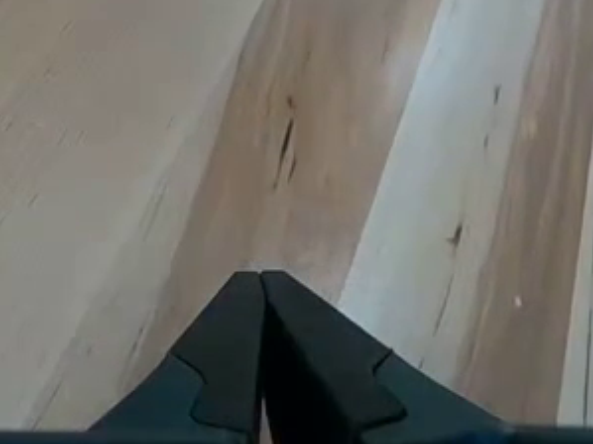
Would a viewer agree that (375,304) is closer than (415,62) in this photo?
Yes

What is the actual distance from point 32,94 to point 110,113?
0.019 m

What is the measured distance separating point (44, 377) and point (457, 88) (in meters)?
0.118

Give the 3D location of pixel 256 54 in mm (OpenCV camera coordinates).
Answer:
(-10, -42, 160)

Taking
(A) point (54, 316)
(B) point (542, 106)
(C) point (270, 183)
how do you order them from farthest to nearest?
(B) point (542, 106) → (C) point (270, 183) → (A) point (54, 316)

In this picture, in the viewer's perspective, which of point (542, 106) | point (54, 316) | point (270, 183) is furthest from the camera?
point (542, 106)

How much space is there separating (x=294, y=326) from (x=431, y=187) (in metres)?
0.075

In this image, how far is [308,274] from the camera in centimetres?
13.3

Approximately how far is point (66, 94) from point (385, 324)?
3.47 inches

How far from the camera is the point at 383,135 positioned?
0.154m

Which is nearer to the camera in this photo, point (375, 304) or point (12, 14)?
point (375, 304)

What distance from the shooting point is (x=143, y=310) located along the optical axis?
0.123m

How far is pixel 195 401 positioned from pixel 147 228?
0.074 m

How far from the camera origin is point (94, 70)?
150mm

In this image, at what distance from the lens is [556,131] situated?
0.164 m

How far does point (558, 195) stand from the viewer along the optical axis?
15.4cm

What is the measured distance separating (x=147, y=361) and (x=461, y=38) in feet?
0.383

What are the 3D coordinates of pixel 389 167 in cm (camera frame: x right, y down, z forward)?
(2.1, -1.3, 15.0)

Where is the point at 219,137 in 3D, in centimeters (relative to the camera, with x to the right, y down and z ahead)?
(-1.8, -1.9, 14.6)

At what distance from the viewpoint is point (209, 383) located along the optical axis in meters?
0.067

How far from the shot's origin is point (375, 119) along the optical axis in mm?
156

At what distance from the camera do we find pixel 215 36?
0.529 feet
